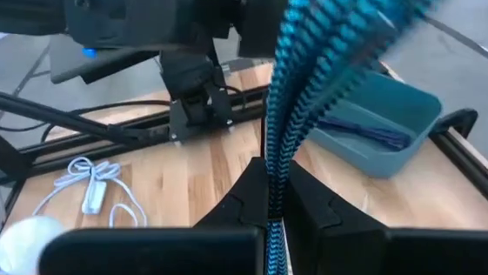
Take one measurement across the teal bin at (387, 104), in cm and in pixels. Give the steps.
Real span ≈ 15.3 cm
Edge pixels: (350, 163), (400, 82)
Span in the image = √((400 - 350)² + (163 - 82)²) = 95 px
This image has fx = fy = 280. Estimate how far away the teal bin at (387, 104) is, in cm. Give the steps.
Distance from the camera = focal length · real span / span in the image = 280 · 15.3 / 95 = 45.1 cm
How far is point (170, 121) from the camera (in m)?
0.55
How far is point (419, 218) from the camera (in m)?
0.36
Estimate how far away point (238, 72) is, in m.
0.68
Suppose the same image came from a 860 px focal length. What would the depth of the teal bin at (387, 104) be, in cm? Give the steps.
Distance from the camera = focal length · real span / span in the image = 860 · 15.3 / 95 = 138.5 cm
